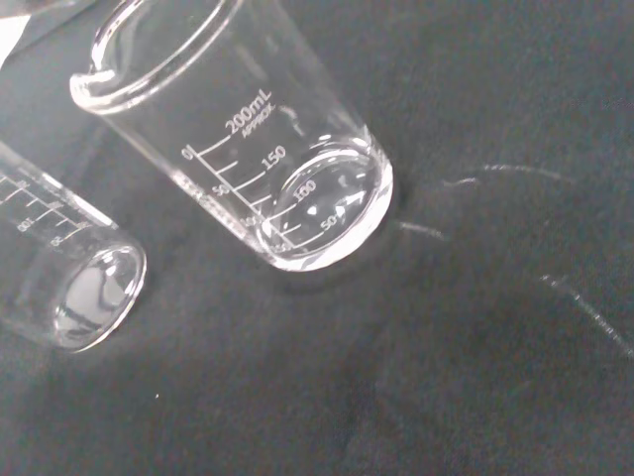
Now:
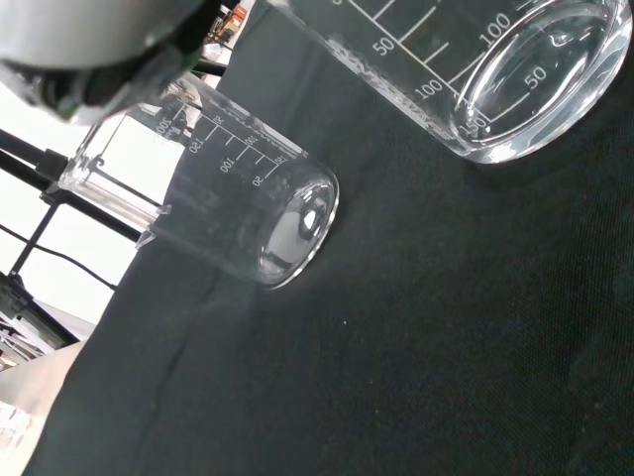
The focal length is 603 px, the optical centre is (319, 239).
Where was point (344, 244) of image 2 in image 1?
[153, 318]
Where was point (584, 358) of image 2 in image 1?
[356, 440]
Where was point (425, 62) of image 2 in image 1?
[251, 204]
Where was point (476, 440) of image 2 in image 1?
out of view
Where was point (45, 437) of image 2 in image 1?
out of view
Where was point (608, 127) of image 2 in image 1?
[374, 261]
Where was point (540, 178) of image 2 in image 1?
[326, 291]
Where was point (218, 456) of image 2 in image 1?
out of view
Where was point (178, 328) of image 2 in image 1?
out of view
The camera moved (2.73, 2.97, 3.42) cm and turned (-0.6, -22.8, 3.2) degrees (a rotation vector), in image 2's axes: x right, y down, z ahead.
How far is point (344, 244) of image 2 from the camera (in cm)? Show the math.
Same point in image 1: (153, 318)
Lens distortion: small
Without the rotation = (153, 318) rotated by (0.6, 22.8, -3.2) degrees = (402, 312)
Disparity in y = 312 − 244 = 68 px
Pixels from centre = 312 − 239 = 73 px
Depth = (focal length × move down − pixels from centre × move ahead) / disparity = (603 × 2.97 − 73 × 3.42) / 68 = (1790.91 − 249.66) / 68 = 1541.25 / 68 = 22.7 cm
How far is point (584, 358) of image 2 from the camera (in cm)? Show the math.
Same point in image 1: (356, 440)
Lens distortion: small
Without the rotation = (356, 440) rotated by (0.6, 22.8, -3.2) degrees = (629, 446)
Disparity in y = 446 − 358 = 88 px
Pixels from centre = 446 − 239 = 207 px
Depth = (focal length × move down − pixels from centre × move ahead) / disparity = (603 × 2.97 − 207 × 3.42) / 88 = (1790.91 − 707.94) / 88 = 1082.97 / 88 = 12.3 cm
